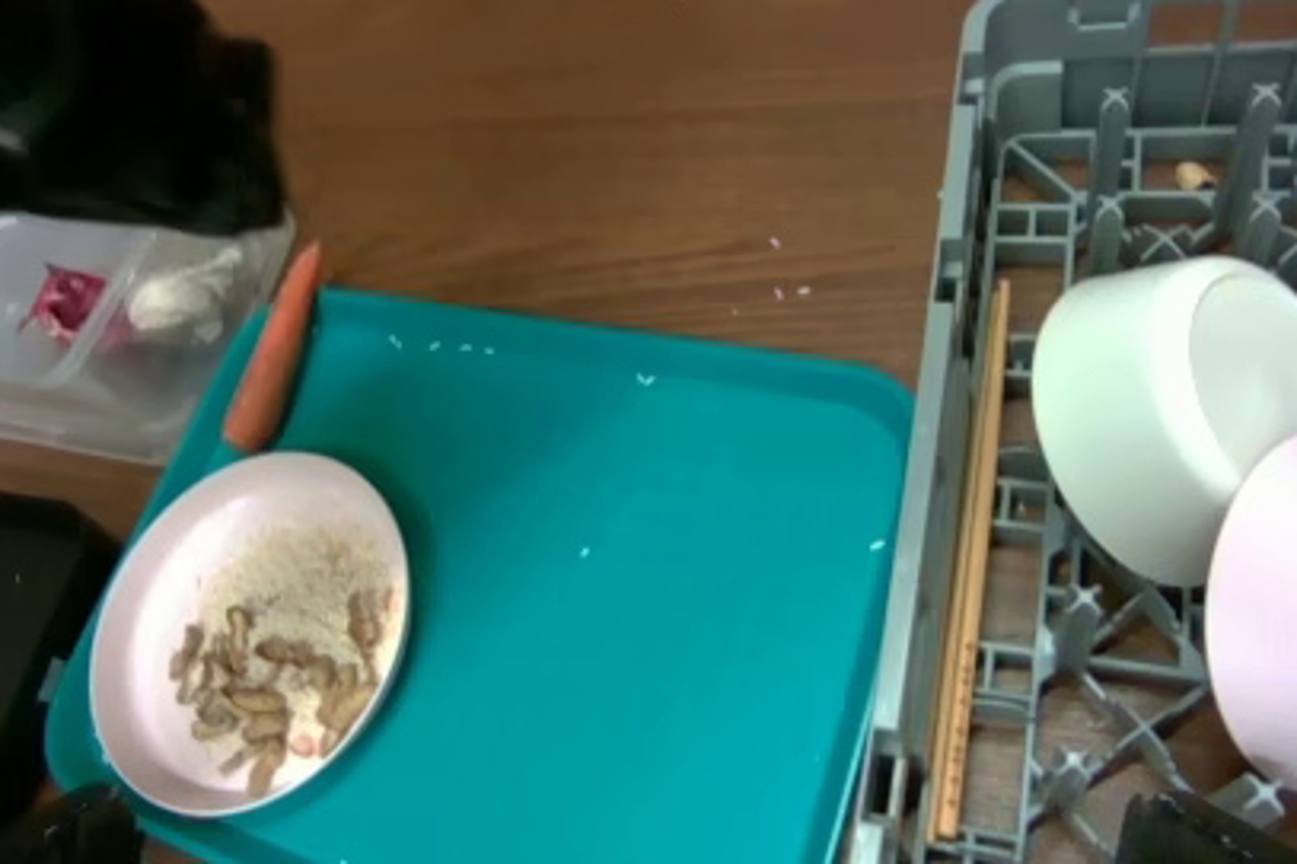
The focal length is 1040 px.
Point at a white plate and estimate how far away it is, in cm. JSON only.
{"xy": [282, 489], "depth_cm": 55.8}
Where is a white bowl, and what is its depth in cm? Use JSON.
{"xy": [1190, 371], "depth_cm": 32.4}
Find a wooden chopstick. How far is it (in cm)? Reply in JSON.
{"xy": [983, 447], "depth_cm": 44.0}
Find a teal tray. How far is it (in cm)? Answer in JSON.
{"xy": [572, 820], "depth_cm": 44.6}
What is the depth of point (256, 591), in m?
0.536
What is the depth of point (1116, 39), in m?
0.448
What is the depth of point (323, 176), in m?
0.680
